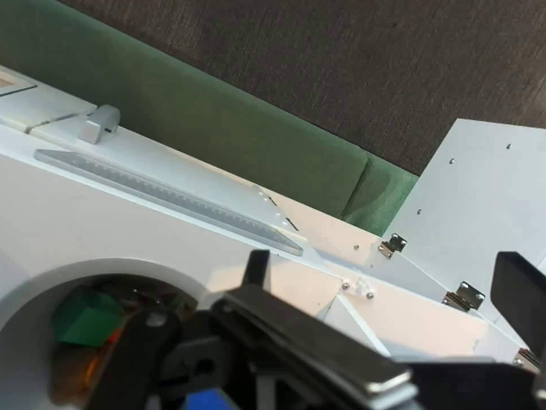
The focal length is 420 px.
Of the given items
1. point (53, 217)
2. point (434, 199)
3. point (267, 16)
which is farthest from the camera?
point (267, 16)

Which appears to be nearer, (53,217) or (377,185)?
(53,217)

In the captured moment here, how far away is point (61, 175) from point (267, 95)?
2.987 feet

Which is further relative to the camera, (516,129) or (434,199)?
(434,199)

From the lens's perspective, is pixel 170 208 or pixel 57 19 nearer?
pixel 170 208

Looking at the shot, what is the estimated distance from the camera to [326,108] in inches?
44.55

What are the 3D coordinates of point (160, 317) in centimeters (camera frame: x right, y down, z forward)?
(-2.7, 2.7, 10.2)

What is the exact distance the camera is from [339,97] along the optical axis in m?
1.129

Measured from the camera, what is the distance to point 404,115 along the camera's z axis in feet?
3.860

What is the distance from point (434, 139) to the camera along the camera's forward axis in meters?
1.216

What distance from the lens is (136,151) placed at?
41.7 cm

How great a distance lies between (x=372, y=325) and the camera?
0.394 meters

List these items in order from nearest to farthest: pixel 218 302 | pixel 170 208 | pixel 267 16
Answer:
pixel 218 302 → pixel 170 208 → pixel 267 16

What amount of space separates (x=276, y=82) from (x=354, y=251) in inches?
22.38

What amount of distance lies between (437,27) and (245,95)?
2.471 feet

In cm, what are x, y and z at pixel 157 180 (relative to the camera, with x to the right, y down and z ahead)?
(-8.6, -1.8, 32.1)

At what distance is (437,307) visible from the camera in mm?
408

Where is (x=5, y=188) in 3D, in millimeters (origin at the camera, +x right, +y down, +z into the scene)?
(-138, -9, 229)

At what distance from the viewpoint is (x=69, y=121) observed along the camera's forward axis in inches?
15.01

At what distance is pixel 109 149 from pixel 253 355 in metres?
0.294

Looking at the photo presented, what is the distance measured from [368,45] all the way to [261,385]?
1136 millimetres

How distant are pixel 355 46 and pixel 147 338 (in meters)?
1.125

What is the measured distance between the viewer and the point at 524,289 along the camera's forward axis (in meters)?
0.136
